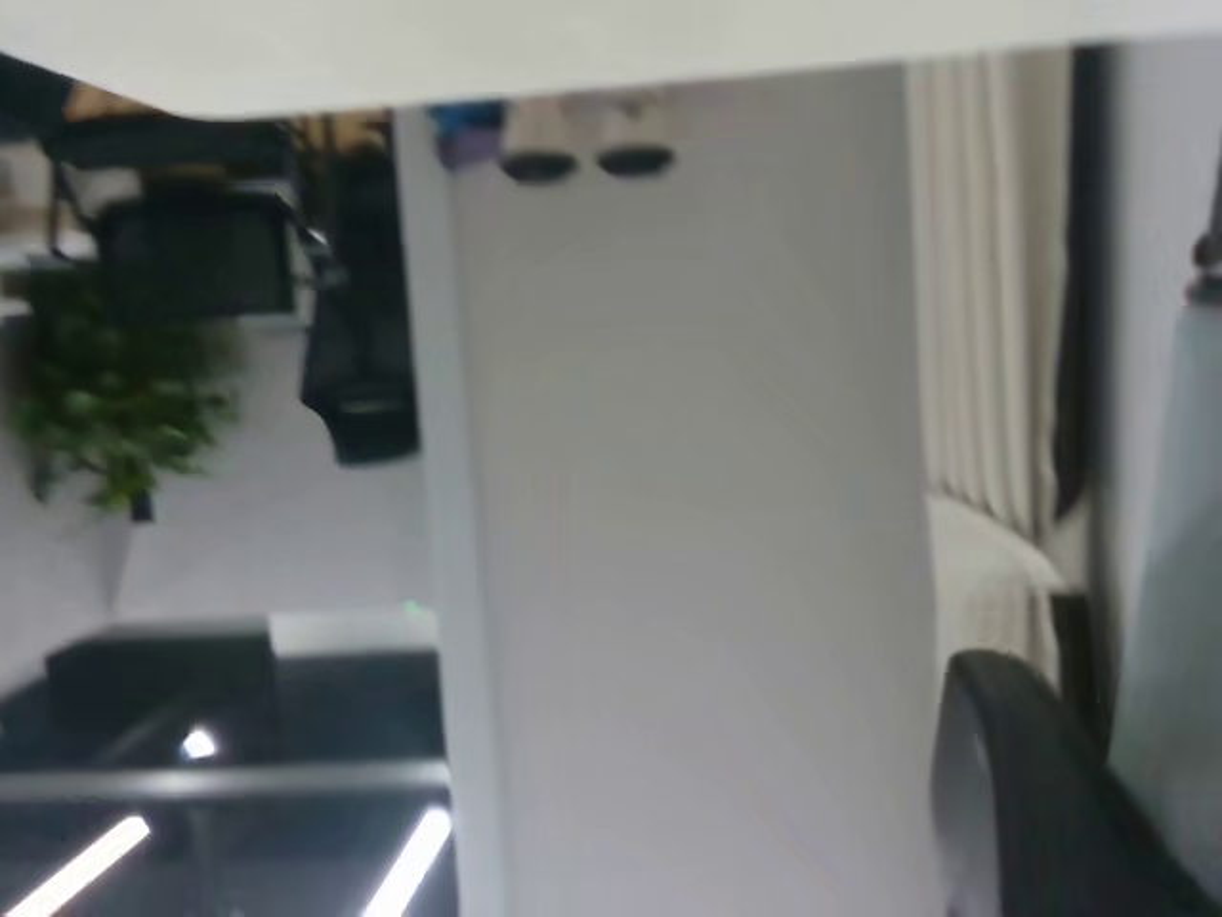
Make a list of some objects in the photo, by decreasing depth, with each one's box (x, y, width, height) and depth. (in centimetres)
- green potted plant: [8, 267, 229, 245]; 534.8 cm
- fluorescent light: [181, 728, 37, 32]; 494.8 cm
- fluorescent light: [8, 816, 143, 101]; 453.2 cm
- fluorescent light: [363, 808, 90, 109]; 445.7 cm
- black office chair: [92, 185, 204, 140]; 337.6 cm
- blue purple object: [430, 101, 74, 69]; 156.6 cm
- beige curtain: [907, 50, 164, 628]; 121.5 cm

